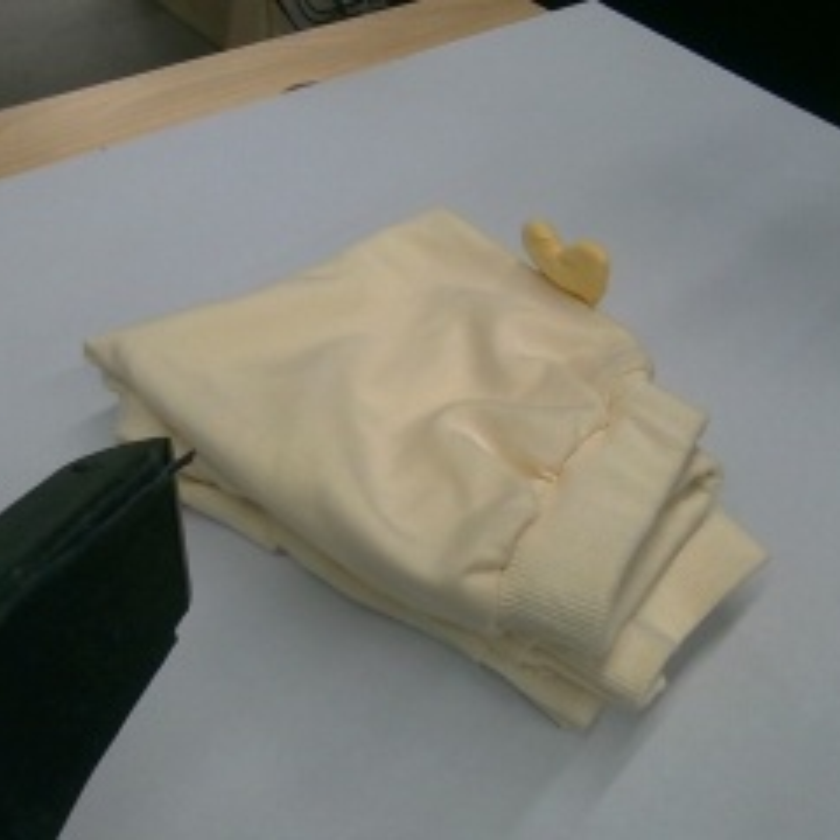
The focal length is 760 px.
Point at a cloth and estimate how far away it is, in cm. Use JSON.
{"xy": [435, 428], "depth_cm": 23.3}
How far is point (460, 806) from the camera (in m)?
0.207
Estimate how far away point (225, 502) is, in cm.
24.9
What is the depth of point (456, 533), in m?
0.200
